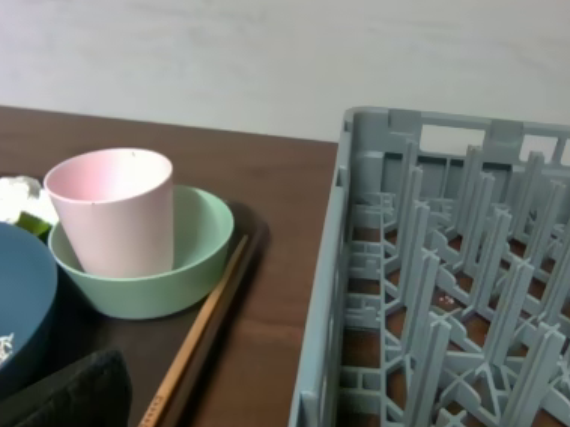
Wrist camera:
Input: How far does the camera sit from the plain white wall at (336, 17)? Round it.
Output: I'd estimate 54 centimeters.
Input: Looking at this photo, what's the depth of the spot at (521, 334)? Round it.
Output: Depth: 31 centimeters.
Input: Next, the distance between the spot at (521, 334) and the plain white wall at (336, 17). Round it.
Output: About 39 centimeters apart.
Input: Given the spot at (77, 146) and the spot at (444, 8), return the one closer to the camera.
Output: The spot at (444, 8) is the nearer one.
Input: Judge whether the spot at (297, 209) lies more than 30 centimeters away from the camera. True or false?
Output: true
Input: Calculate the distance from the spot at (444, 8) to the spot at (460, 202). Round it.
Output: Best guess: 23 centimeters.
